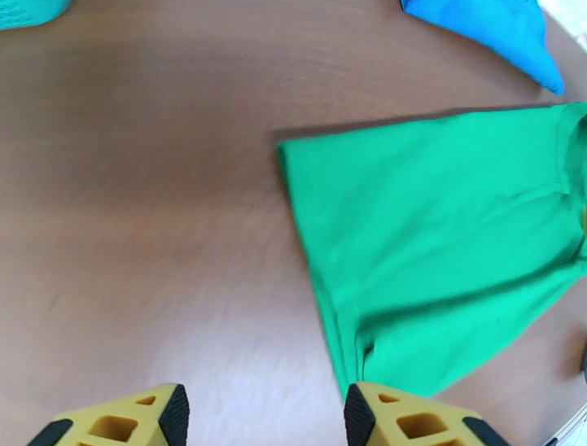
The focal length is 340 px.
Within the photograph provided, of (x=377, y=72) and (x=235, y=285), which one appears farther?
(x=377, y=72)

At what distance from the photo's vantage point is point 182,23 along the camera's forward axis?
0.185 metres

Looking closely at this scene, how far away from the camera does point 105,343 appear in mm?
172

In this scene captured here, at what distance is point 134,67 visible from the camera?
0.177 metres

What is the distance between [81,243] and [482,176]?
295 mm

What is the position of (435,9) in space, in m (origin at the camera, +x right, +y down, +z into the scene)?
(0.121, -0.177, 0.222)

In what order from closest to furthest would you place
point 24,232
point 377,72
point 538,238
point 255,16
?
point 24,232 < point 255,16 < point 377,72 < point 538,238

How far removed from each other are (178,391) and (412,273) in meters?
0.187

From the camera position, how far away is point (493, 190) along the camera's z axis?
25.5cm

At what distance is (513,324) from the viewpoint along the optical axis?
10.44 inches

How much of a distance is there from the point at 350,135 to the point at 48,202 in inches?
7.62

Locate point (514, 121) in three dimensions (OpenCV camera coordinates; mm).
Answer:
(219, -98, 268)

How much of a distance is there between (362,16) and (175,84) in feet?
0.495

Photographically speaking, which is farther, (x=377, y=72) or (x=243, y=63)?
(x=377, y=72)

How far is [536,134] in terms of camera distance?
28.1 centimetres

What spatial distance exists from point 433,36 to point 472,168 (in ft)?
0.392

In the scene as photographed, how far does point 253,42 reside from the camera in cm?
19.9

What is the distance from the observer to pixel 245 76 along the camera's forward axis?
7.78 inches

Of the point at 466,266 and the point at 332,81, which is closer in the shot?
the point at 332,81

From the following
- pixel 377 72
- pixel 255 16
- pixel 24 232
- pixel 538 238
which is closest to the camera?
pixel 24 232

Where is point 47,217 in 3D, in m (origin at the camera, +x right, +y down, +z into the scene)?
(-0.144, -0.003, 0.163)

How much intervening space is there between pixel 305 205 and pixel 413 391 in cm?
16.9

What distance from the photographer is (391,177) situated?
0.223m
